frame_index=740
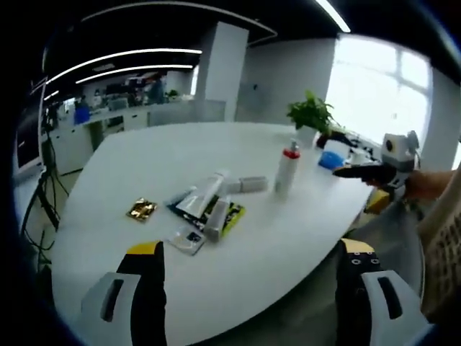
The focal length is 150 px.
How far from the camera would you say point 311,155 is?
802 mm
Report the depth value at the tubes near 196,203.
316 mm
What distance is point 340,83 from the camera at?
1680 mm
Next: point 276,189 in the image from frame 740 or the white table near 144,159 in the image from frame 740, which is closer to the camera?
point 276,189 in the image from frame 740
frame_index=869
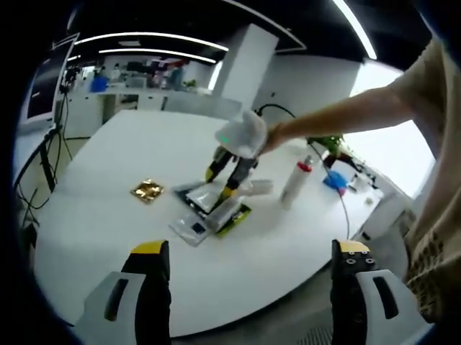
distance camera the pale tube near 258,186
410 mm
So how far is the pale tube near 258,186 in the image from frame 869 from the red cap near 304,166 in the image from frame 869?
135 mm
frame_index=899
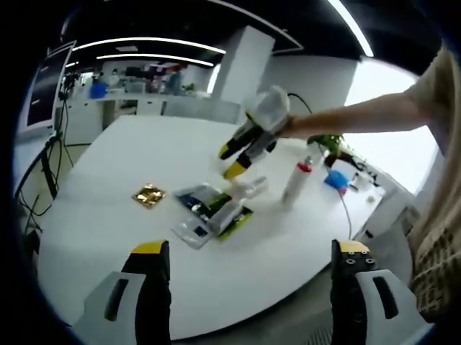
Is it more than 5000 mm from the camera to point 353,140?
no
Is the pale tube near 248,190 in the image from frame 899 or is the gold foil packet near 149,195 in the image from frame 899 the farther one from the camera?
the pale tube
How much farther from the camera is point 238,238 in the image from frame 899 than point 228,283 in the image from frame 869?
90 mm
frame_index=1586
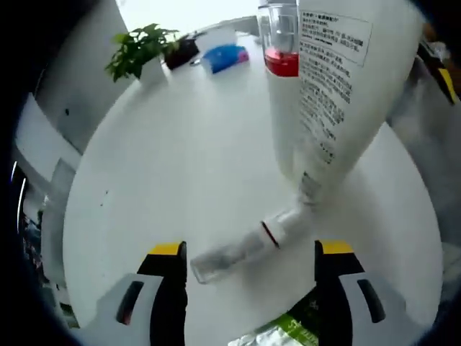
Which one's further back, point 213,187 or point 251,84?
point 251,84
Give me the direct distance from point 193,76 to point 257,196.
469 mm
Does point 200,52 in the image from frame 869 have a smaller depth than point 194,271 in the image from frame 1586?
no
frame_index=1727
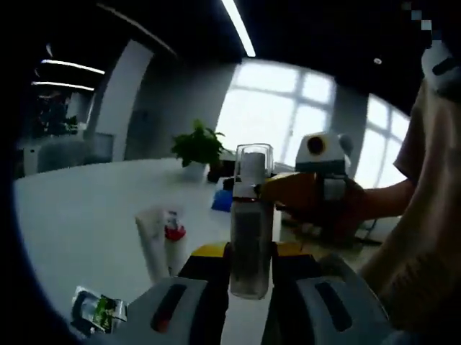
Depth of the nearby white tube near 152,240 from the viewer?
174 mm
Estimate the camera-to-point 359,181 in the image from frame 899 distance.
918 mm
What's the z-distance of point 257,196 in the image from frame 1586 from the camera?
167 mm
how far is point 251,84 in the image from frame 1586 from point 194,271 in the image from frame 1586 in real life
342 mm
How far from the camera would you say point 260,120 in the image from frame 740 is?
3092 mm
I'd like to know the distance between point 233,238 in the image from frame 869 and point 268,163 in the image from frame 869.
431 mm
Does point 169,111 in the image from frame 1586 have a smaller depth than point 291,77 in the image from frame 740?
yes
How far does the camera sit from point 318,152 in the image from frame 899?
992 mm
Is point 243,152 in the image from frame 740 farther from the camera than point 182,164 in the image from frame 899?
yes
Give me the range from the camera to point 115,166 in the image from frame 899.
321 mm
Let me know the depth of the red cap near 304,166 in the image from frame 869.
362 mm
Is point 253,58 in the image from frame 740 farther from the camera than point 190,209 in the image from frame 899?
yes
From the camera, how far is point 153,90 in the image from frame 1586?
468 mm
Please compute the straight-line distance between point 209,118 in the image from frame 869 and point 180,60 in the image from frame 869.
4497 mm
